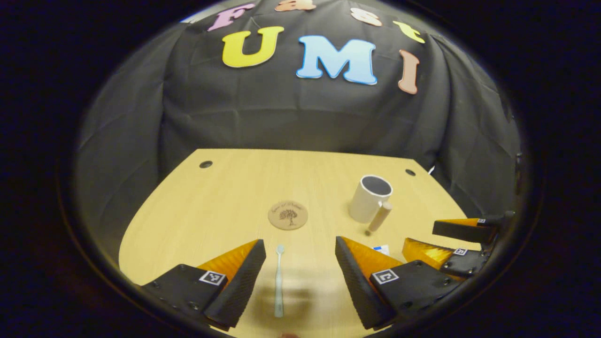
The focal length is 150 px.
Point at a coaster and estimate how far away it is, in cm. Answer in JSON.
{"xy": [287, 214], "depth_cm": 34.2}
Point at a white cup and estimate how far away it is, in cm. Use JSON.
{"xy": [362, 204], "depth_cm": 31.5}
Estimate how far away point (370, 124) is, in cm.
63.4
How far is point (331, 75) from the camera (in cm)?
51.0
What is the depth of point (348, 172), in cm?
54.6
